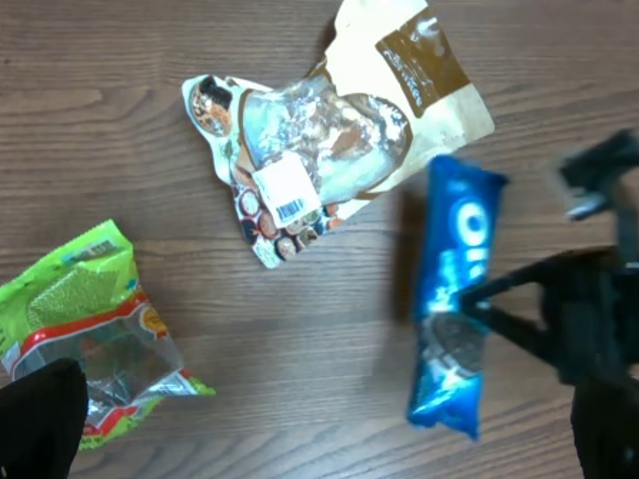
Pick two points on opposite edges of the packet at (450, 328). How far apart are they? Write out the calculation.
True span ≈ 17.4 cm
Opposite edges: (440, 420), (468, 166)
Span in pixels = √((468 − 440)² + (420 − 166)²) = 256 px
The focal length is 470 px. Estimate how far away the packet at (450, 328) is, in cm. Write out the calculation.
Depth = focal length × true span / span in pixels = 470 × 17.4 / 256 = 31.9 cm
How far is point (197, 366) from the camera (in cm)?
37.0
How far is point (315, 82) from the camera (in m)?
0.361
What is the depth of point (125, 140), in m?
0.369
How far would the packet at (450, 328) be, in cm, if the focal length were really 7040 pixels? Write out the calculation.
Depth = focal length × true span / span in pixels = 7040 × 17.4 / 256 = 478.5 cm
